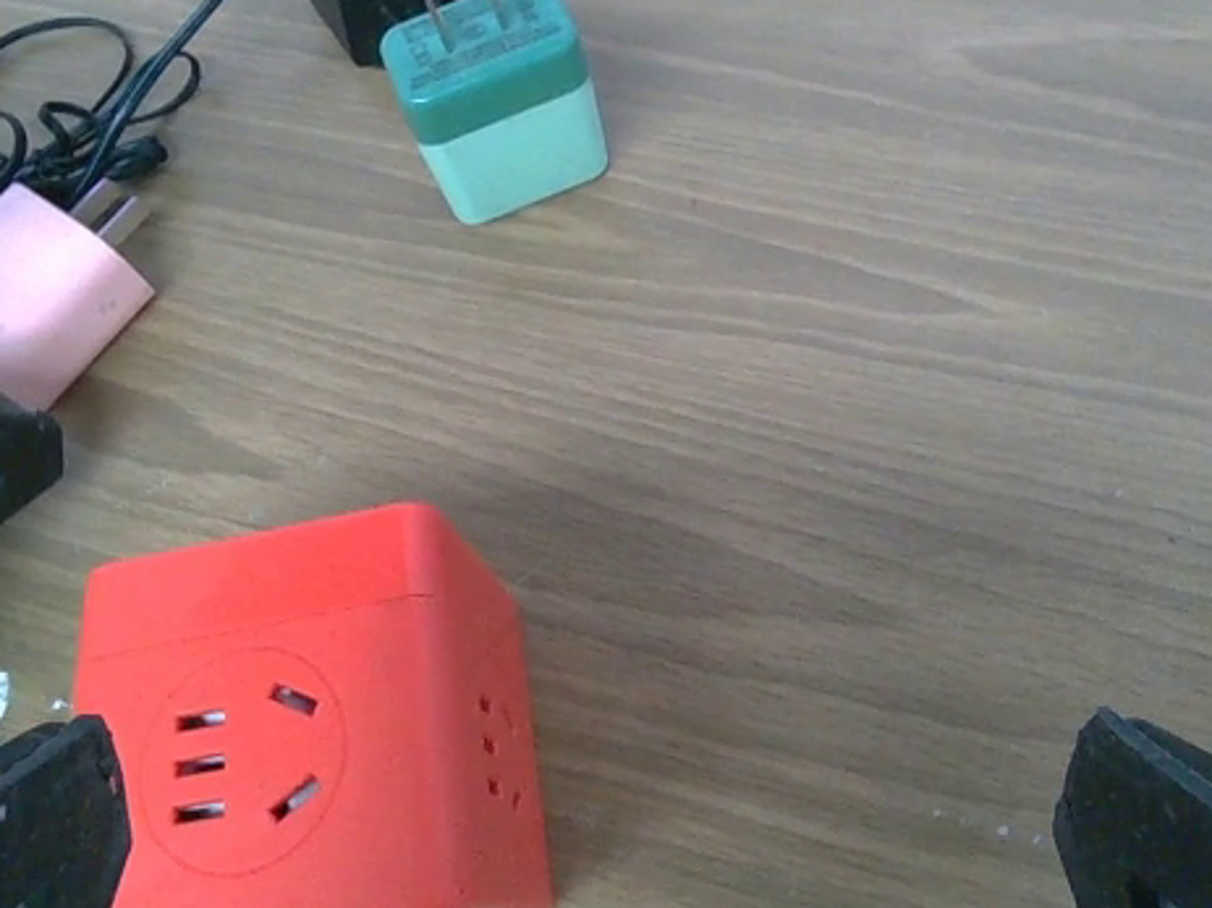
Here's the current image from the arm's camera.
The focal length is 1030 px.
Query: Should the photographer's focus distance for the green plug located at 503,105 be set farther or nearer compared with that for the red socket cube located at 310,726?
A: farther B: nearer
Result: A
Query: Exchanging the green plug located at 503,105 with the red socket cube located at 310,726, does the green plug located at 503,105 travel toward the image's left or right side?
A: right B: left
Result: B
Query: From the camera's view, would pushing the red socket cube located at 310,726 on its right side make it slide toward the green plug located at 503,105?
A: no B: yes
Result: A
